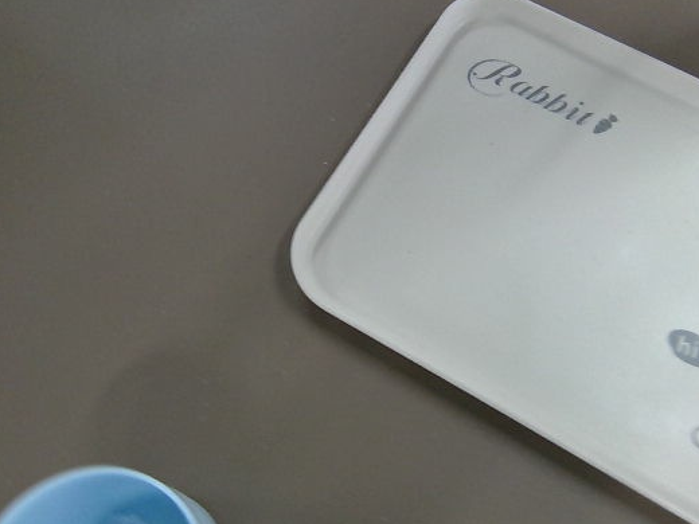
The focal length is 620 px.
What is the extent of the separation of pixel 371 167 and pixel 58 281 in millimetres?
172

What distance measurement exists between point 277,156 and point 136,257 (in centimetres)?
9.2

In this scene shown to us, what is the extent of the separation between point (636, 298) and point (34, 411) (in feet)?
0.986

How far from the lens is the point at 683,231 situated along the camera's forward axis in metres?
0.328

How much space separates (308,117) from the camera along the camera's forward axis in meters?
0.350

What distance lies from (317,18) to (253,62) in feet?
0.160

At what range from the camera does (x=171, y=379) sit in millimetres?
301

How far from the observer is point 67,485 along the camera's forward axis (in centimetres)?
21.4

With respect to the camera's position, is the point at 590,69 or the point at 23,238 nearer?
the point at 23,238

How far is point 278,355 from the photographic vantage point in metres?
0.305

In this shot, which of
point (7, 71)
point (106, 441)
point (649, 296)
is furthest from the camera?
point (7, 71)

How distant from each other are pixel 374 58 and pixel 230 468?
238 mm

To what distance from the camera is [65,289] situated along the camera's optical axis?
31.5 cm

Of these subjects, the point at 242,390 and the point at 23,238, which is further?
the point at 23,238

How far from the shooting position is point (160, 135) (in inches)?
13.62

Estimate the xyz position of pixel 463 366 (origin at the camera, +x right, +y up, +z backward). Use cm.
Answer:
(5.6, -5.1, -30.3)

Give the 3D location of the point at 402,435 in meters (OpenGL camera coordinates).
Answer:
(0.025, -0.082, -0.293)

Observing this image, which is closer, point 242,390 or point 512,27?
point 242,390

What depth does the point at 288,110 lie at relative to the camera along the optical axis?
35.2 cm

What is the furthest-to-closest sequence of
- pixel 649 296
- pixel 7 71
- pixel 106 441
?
pixel 7 71 > pixel 649 296 > pixel 106 441

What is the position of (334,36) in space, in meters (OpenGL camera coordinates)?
(-0.009, 0.133, -0.369)

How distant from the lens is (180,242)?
0.325 m

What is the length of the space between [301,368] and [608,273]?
16.5 cm
